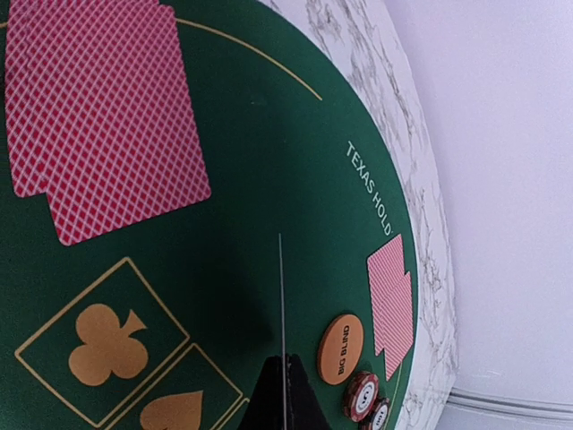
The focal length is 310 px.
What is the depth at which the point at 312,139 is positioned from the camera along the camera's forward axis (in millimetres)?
174

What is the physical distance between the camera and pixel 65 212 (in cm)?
8.4

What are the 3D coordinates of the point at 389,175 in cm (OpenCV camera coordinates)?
(9.1, -3.1, 24.5)

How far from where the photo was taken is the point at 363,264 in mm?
211

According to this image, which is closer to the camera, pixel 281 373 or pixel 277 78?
pixel 281 373

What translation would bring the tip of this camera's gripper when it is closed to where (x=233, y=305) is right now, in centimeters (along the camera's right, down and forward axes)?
(-2.1, -1.1, 3.8)

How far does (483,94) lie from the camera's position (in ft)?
0.954

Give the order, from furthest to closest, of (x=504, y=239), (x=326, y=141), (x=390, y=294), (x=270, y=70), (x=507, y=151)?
(x=504, y=239) > (x=507, y=151) > (x=390, y=294) > (x=326, y=141) > (x=270, y=70)

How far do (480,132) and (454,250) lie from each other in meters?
0.186

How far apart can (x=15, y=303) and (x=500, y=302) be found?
0.559 meters

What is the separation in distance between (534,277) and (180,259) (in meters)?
0.475

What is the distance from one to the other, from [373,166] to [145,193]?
17.3 centimetres

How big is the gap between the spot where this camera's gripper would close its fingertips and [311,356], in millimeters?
84

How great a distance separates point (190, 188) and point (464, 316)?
1.733 ft

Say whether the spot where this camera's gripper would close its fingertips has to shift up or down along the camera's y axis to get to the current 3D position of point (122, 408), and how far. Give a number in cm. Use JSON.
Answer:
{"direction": "down", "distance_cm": 2.3}

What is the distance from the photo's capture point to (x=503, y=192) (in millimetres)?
328

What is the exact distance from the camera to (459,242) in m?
0.403

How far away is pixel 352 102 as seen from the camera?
8.25 inches

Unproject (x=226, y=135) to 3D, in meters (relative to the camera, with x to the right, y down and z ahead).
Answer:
(-0.023, -0.034, 0.132)

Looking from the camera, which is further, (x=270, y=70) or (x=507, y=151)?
(x=507, y=151)

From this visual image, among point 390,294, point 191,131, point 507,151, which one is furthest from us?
point 507,151

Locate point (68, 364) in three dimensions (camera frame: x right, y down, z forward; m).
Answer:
(-0.072, 0.052, 0.080)

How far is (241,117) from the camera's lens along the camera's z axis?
13.8 centimetres

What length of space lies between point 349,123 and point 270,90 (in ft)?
0.246

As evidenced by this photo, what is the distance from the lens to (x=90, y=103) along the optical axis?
0.090m

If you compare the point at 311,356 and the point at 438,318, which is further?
the point at 438,318

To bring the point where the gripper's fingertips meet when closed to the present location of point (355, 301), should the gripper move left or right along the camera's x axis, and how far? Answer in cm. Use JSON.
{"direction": "right", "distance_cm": 5.2}
